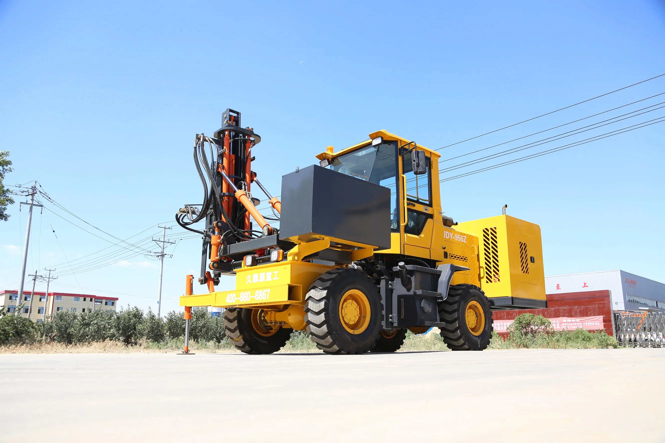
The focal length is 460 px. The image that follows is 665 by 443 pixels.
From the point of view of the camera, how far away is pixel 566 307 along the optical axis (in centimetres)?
1934

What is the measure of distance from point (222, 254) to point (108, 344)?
6.37 metres

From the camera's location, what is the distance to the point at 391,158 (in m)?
7.85

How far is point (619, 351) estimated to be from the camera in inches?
246

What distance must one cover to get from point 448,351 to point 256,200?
4.07 metres

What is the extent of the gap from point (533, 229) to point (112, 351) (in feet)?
31.9

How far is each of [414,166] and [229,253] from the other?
3.27 metres

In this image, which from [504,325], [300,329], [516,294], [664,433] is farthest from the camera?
[504,325]

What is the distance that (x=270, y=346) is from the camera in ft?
26.7

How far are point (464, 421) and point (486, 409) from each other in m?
0.23

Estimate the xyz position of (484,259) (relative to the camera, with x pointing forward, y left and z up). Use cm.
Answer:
(976, -323, -80)

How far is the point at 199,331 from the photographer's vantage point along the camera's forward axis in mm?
15703

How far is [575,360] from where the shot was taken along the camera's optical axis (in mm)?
4078

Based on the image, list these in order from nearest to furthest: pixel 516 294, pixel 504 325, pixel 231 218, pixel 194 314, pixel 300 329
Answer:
1. pixel 300 329
2. pixel 231 218
3. pixel 516 294
4. pixel 194 314
5. pixel 504 325

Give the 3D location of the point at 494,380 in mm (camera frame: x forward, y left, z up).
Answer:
(2266, -799, -788)

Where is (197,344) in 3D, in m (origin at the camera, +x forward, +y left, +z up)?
(13.06, 3.84, -3.50)

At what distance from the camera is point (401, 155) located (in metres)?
7.87

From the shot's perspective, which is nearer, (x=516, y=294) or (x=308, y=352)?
(x=308, y=352)

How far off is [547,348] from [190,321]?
11097mm

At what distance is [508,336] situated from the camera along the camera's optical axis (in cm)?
1524

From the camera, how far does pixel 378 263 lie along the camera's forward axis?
7336mm

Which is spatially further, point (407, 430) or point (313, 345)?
point (313, 345)

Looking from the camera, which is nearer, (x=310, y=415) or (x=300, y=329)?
(x=310, y=415)
